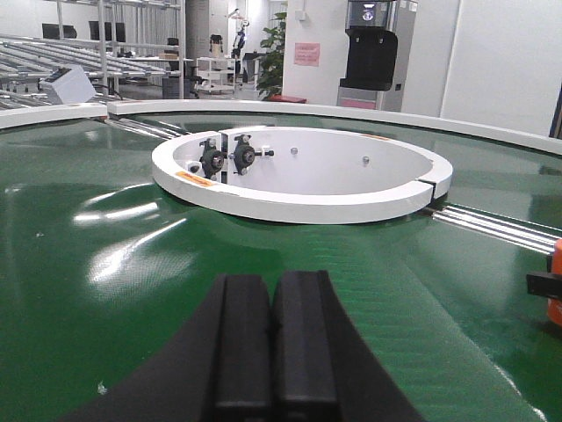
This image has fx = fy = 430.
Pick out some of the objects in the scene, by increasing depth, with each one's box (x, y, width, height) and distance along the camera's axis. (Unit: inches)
1. white ring-shaped barrier: [152, 127, 301, 97]; 45.9 in
2. white box: [40, 64, 56, 40]; 64.0 in

